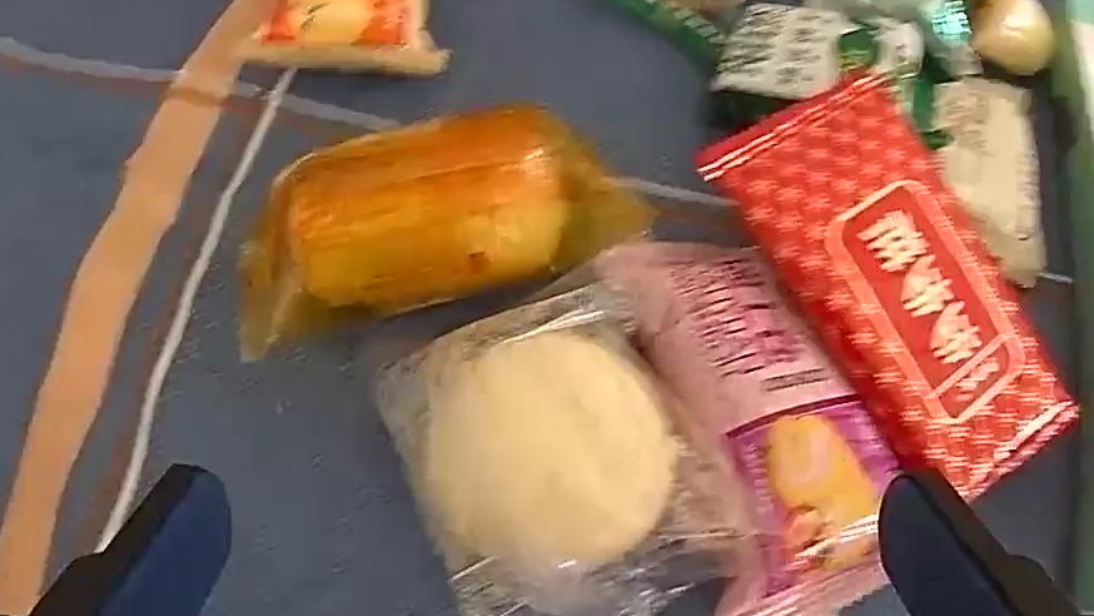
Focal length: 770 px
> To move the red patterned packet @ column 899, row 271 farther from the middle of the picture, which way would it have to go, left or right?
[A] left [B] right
B
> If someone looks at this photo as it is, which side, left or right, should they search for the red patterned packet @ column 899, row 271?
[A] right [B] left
A
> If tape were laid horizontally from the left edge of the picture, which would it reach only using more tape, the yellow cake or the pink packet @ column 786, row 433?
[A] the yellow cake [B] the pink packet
B
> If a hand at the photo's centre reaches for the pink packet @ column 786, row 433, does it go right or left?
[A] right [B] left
A
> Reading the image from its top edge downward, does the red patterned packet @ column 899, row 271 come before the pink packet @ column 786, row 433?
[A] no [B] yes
B
